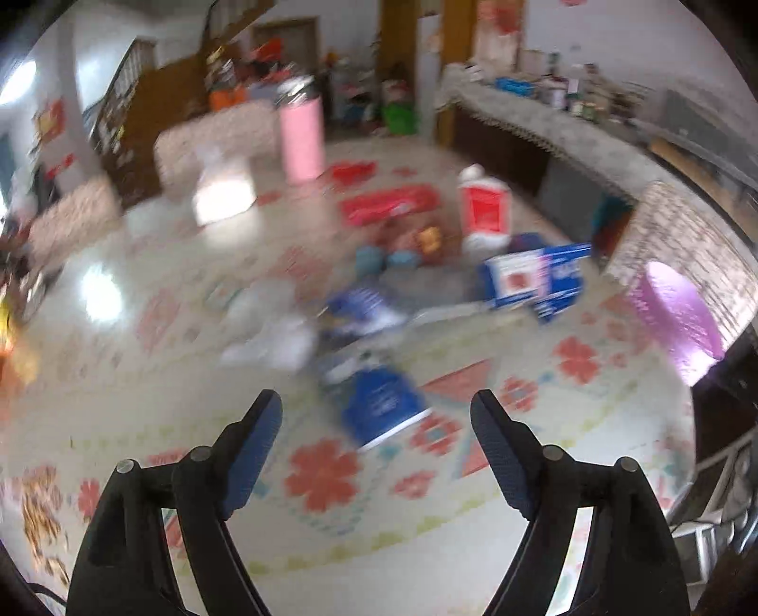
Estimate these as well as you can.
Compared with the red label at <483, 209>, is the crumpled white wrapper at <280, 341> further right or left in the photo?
Left.

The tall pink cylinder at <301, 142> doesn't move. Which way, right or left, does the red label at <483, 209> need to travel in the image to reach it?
Left.

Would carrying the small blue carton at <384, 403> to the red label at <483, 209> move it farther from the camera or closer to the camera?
Farther.

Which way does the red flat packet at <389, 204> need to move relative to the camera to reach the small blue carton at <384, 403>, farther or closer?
Closer.

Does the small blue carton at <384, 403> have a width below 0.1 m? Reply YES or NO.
YES.

